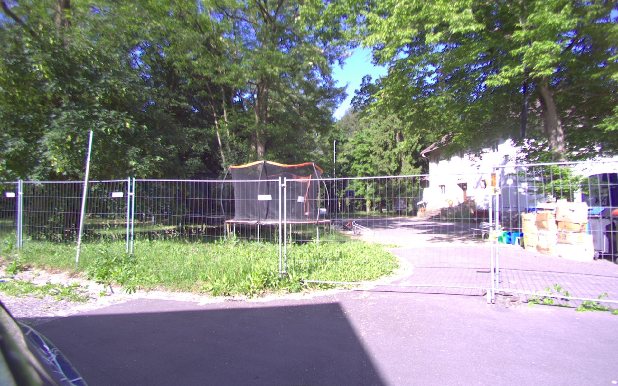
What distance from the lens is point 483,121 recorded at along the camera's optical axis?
12989 millimetres

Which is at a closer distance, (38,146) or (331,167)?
(38,146)

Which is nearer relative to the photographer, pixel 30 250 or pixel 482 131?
pixel 30 250

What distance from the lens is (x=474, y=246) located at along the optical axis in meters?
11.0

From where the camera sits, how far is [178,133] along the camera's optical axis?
11.2 meters

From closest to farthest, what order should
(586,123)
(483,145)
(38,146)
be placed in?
1. (38,146)
2. (586,123)
3. (483,145)

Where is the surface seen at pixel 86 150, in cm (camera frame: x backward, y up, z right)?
(-789, 100, -534)

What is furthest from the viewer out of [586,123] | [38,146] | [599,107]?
[599,107]

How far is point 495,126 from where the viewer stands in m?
13.1

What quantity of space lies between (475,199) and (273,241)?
2548 cm

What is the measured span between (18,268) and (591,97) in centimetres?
1789

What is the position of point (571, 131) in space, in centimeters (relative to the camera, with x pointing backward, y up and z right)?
(-1107, 202, 923)

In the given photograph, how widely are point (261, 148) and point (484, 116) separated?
11675 millimetres

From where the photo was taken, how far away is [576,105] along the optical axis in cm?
1272

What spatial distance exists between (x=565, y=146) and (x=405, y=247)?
21.0 feet

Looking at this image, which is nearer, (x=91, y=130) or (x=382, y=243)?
(x=91, y=130)

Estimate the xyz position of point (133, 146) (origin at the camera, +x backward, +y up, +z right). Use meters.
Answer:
(-9.68, 1.33, -5.14)

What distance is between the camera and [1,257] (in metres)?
7.42

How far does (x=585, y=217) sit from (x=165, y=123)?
42.9ft

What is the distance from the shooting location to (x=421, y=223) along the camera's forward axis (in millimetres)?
27210

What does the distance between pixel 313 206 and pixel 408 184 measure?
2904 cm

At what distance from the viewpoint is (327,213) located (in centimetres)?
1155

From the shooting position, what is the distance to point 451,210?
102 feet
